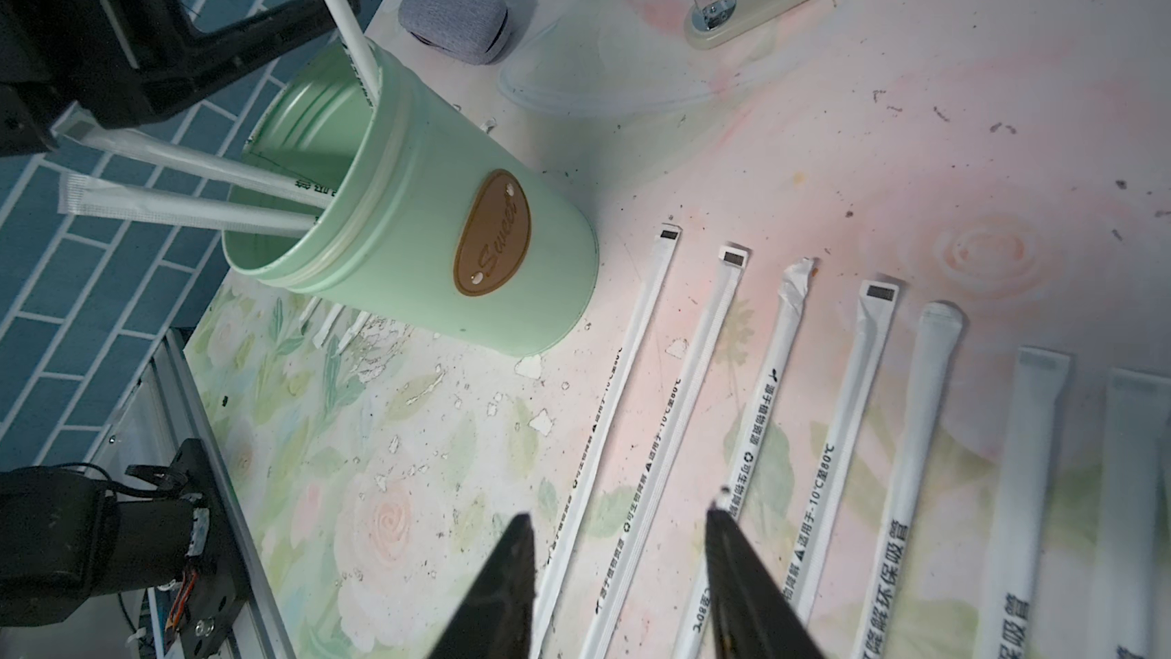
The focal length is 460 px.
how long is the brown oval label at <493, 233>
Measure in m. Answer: 0.056
